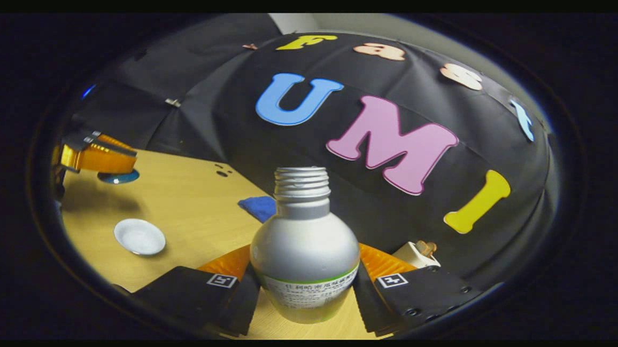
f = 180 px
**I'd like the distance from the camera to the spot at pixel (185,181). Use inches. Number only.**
15.6

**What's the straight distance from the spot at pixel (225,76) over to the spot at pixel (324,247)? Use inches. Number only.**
38.7

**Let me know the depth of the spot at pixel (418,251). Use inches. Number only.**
17.4

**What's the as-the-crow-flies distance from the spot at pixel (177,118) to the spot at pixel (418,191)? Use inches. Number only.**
48.1

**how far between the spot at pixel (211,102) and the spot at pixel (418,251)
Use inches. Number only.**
45.9

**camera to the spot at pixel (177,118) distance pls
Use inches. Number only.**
29.9

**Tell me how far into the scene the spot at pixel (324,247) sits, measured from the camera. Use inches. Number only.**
3.2

